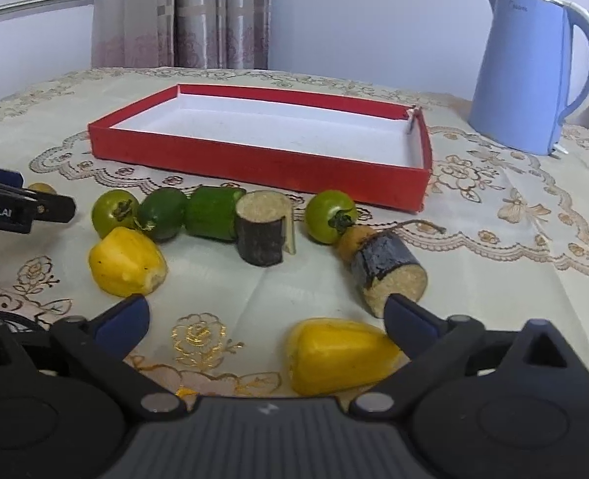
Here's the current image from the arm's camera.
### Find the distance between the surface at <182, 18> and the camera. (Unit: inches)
Approx. 35.7 in.

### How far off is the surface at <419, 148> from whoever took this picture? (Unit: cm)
Approx. 33.8 cm.

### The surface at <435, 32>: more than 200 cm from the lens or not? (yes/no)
No.

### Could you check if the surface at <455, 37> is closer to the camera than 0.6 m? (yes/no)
No.

